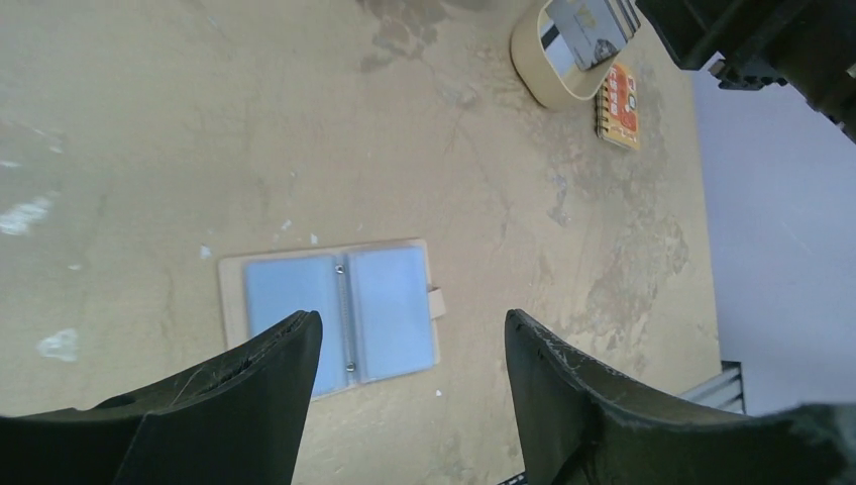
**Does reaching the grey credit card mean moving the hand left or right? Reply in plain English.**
To bring the tool in line with the grey credit card, nudge it right.

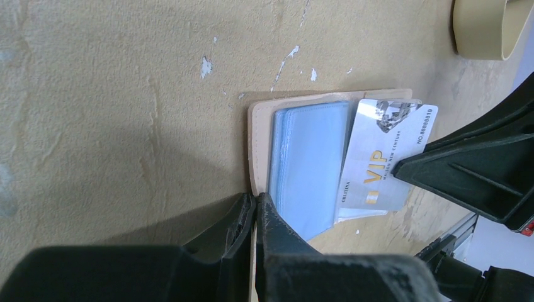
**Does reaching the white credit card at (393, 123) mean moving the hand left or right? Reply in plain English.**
To bring the tool in line with the white credit card, nudge it right.

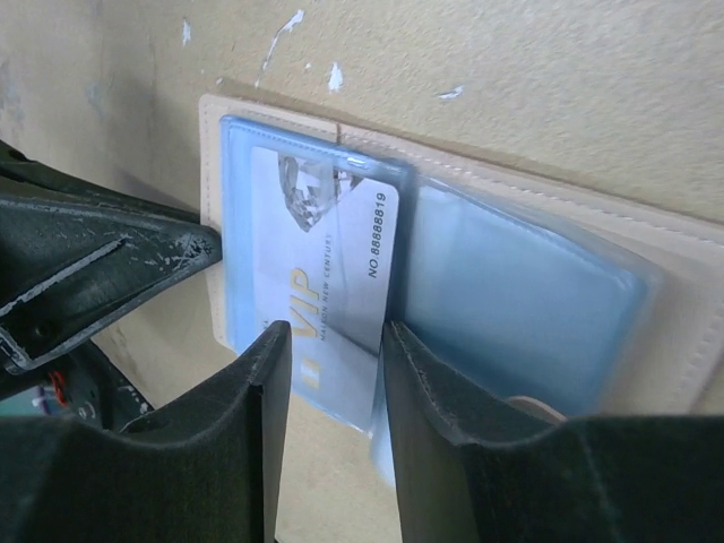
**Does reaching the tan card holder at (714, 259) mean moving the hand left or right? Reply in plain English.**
To bring the tool in line with the tan card holder, nudge it right.

